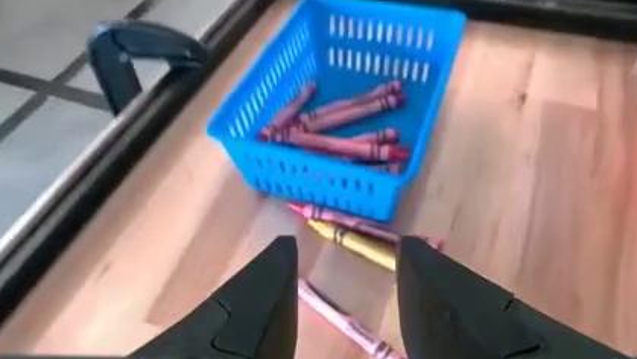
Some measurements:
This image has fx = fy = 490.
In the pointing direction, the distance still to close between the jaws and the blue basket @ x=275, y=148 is 14.3 centimetres.
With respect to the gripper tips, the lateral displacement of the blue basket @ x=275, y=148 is 2.7 centimetres left.
